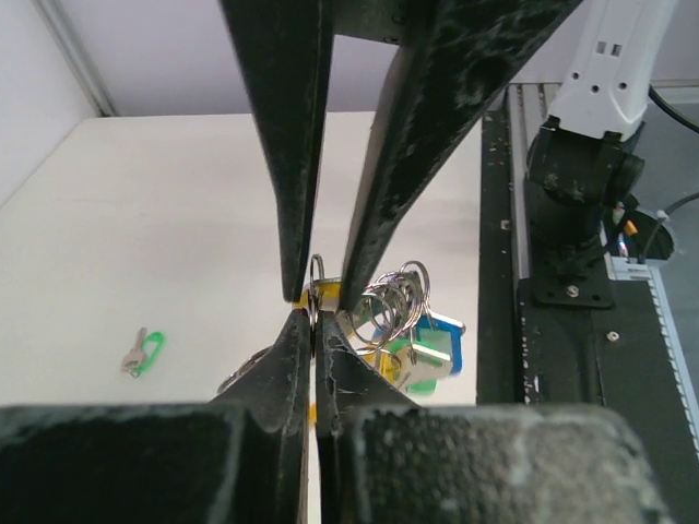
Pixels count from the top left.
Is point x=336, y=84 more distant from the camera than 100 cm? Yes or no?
No

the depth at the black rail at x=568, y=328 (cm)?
The black rail at x=568, y=328 sits about 45 cm away.

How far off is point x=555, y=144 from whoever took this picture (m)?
Approximately 0.41 m.

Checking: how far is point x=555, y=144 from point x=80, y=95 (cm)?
Best guess: 81 cm.

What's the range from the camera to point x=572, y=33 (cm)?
Point x=572, y=33 sits about 66 cm away.

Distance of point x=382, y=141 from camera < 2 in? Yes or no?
No

